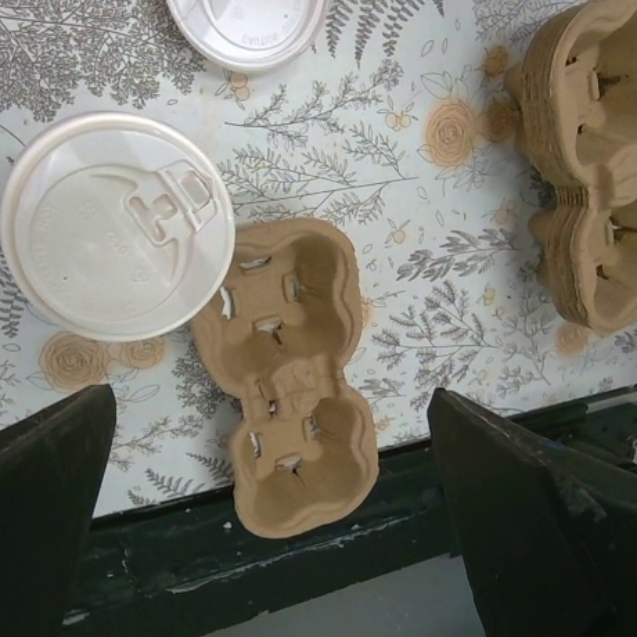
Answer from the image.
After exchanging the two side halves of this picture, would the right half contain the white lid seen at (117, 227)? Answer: yes
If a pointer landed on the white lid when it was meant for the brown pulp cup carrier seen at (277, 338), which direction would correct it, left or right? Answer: right
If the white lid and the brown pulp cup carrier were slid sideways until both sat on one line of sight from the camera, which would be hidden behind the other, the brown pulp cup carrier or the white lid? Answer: the brown pulp cup carrier
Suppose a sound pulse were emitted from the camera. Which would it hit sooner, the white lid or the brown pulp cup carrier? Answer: the white lid
